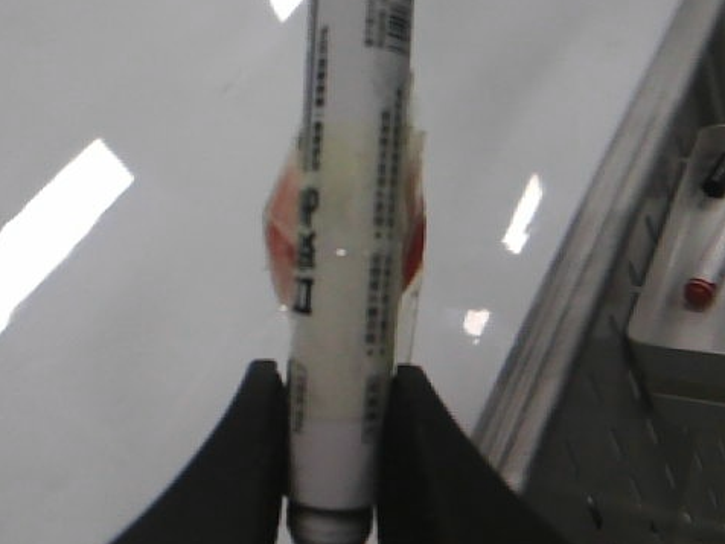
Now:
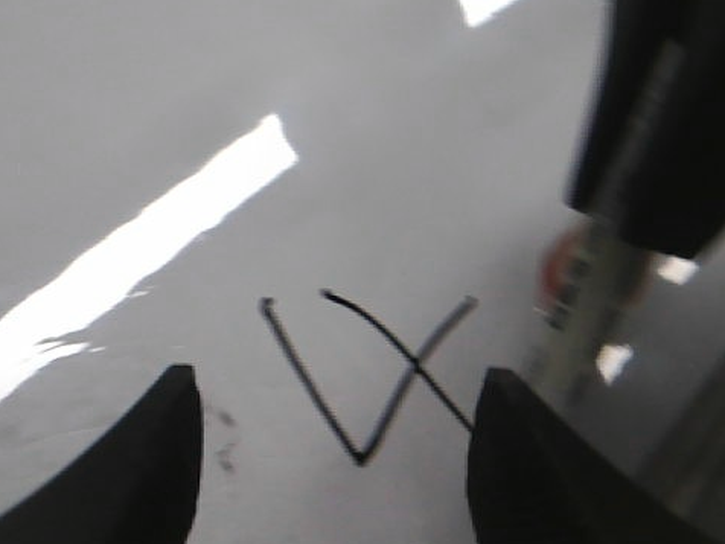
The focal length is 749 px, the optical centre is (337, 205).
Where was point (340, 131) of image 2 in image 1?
[47, 143]
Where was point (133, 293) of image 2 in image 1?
out of view
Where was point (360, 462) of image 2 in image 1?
out of view
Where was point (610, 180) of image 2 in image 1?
moved
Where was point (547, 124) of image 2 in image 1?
[300, 97]
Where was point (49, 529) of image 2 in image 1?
on the gripper
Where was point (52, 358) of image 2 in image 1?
out of view
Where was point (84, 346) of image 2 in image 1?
out of view
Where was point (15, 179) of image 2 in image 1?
out of view
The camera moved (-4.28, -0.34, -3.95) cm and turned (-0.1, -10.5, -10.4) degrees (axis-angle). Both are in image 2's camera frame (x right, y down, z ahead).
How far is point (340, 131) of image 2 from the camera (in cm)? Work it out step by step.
Match in image 1: (47, 143)
Lens distortion: small
Without the rotation = (47, 143) rotated by (0.1, 10.5, 10.4) degrees = (210, 108)
Disparity in x = 210 - 340 = -130 px
Pixels from centre = 210 - 337 = -127 px
Depth = (focal length * move right - pixels from centre * move ahead) / disparity = (749 * (-4.28) - (-127) * (-3.95)) / (-130) = (-3205.72 - 501.65) / (-130) = -3707.37 / (-130) = 28.5 cm
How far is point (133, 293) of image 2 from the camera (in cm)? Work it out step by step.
Match in image 1: out of view, so can't triangulate
Depth: about 24.3 cm
